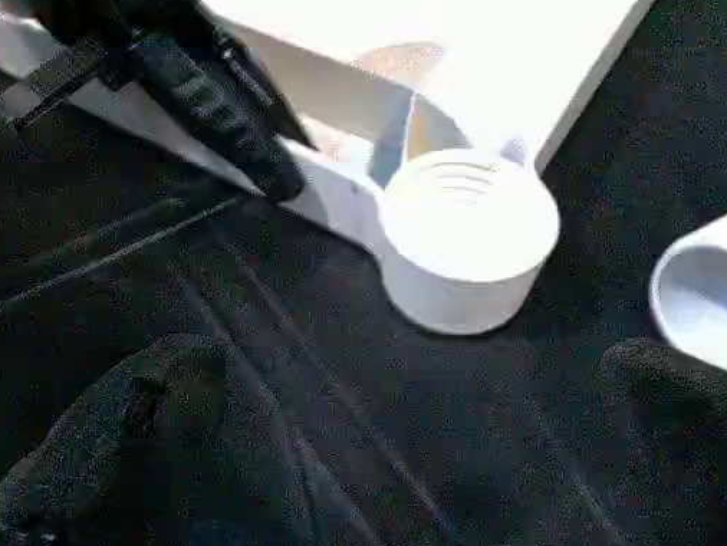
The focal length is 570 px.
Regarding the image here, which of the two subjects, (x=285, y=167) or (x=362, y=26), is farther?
(x=362, y=26)

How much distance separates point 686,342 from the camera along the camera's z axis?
205 millimetres

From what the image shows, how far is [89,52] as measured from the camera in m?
0.201

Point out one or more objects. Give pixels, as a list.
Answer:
- socket (469,236)

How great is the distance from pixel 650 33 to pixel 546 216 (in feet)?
0.721

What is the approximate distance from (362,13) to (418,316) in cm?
20.9

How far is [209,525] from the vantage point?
0.560 feet

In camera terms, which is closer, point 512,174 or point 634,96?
point 512,174

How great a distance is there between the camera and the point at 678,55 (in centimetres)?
33.5

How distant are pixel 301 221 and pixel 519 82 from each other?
13.8 centimetres

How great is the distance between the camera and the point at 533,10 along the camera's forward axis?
1.112ft

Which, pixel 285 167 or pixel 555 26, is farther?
pixel 555 26

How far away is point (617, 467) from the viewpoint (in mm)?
183

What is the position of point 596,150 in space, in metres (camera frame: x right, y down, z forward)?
(0.116, -0.061, 0.281)

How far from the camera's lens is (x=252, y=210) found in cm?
25.4

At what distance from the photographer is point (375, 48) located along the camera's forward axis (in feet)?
1.037

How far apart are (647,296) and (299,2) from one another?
25.6cm

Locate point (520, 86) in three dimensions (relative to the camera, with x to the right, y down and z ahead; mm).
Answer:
(81, -95, 292)
